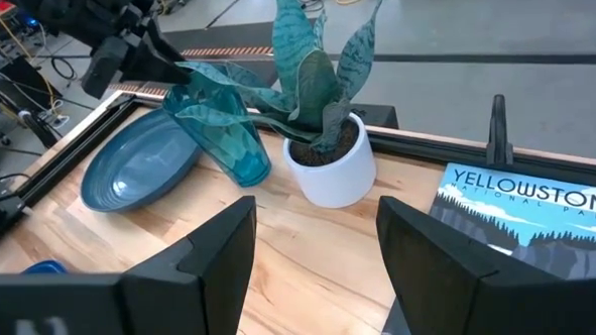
- Are my fingertips within 7 inches of the potted plant @ 314,126? Reply YES or NO.
- NO
- Tool tip moves 5 inches along its heading. Still short of the white plant pot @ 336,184 afterwards? Reply YES or NO.
- YES
- I need to know whether the book is less than 6 inches from the hand's fingertips. Reply YES or NO.
- NO
- is the white plant pot more right than the gripper fingers
Reply YES or NO.
- YES
